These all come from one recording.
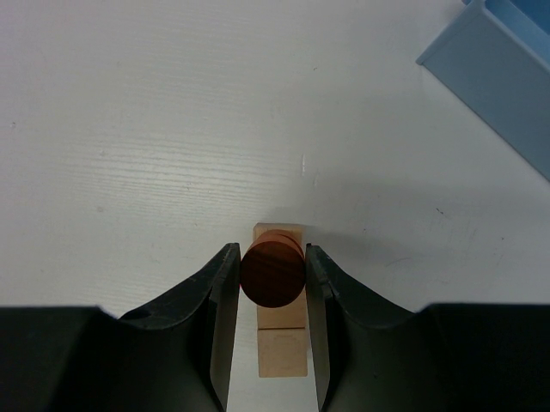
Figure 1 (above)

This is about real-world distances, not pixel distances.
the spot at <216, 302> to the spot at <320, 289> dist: 30 mm
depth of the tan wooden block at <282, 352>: 203 mm
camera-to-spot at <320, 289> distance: 100 mm
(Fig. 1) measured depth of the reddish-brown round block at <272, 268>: 139 mm
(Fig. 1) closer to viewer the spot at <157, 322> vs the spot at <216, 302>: the spot at <157, 322>
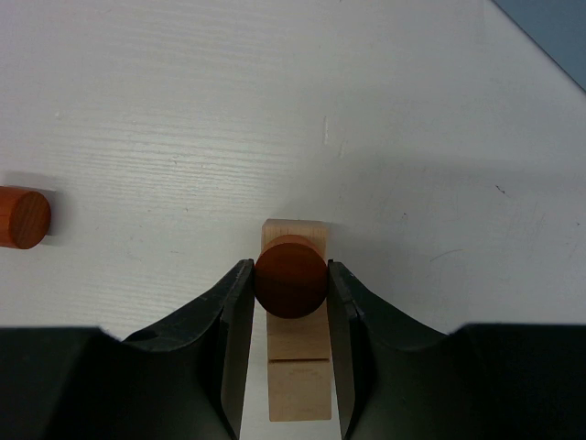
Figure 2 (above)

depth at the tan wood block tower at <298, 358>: 166 mm
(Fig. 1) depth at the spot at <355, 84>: 228 mm
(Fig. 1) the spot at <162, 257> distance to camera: 233 mm
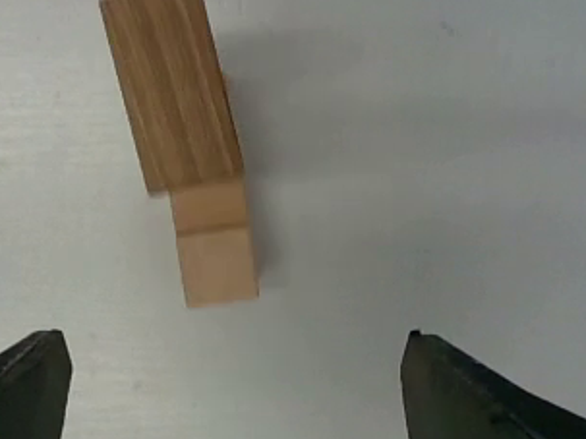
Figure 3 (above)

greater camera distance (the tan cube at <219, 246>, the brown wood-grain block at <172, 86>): the tan cube
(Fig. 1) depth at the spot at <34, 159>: 233 mm
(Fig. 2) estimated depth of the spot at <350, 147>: 188 mm
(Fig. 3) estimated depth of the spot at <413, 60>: 332 mm
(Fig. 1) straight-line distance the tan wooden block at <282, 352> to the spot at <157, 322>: 156 mm
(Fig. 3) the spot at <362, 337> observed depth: 344 mm
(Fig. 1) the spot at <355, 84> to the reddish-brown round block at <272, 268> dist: 151 mm
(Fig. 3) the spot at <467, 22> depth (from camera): 332 mm
